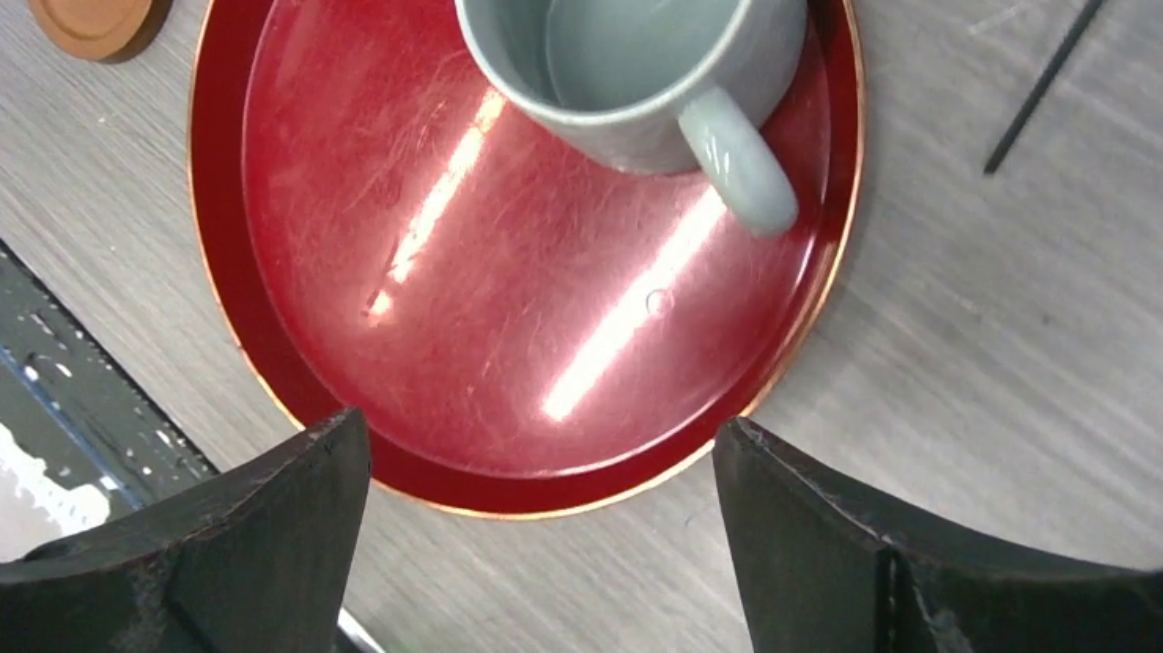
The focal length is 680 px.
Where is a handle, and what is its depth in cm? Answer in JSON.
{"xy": [726, 142], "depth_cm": 18.7}
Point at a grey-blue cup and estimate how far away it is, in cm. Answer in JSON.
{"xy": [642, 52], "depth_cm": 26.5}
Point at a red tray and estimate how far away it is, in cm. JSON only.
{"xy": [504, 293], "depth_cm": 30.4}
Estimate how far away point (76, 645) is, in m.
0.058
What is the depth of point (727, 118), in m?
0.186
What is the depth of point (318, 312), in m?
0.344
